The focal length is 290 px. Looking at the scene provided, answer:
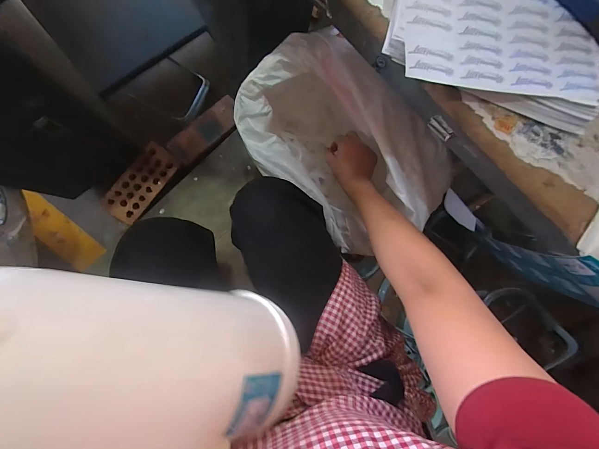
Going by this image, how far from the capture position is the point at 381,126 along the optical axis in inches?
17.04

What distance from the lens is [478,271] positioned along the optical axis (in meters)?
0.95

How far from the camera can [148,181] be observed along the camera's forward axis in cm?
83.9

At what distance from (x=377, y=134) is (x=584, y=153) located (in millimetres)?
234

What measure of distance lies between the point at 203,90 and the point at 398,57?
29.95 inches

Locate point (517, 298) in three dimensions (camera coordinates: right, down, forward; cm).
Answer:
(69.1, 23.4, 92.8)

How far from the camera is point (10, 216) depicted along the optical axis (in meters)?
0.57

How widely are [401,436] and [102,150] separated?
0.98 meters

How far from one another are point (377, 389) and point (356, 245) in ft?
0.90

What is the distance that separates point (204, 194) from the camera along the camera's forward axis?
0.83 meters

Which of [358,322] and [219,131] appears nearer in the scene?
[358,322]

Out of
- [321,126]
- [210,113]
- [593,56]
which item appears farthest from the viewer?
[210,113]

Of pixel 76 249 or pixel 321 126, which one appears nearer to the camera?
pixel 321 126

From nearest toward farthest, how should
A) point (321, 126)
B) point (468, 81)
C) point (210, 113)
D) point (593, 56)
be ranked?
point (468, 81) < point (593, 56) < point (321, 126) < point (210, 113)

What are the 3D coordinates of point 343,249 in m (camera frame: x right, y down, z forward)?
(0.095, 0.054, 0.638)

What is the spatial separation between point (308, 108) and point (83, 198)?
74.5 centimetres

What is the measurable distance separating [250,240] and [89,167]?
69.6 centimetres

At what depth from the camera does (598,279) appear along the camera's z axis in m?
0.33

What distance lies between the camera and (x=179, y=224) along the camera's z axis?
1.415 ft

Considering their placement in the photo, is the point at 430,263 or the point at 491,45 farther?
the point at 430,263

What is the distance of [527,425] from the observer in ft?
0.60

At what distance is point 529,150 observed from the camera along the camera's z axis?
12.50 inches

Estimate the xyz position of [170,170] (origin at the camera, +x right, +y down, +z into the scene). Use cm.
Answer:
(-37.8, -15.8, 85.5)
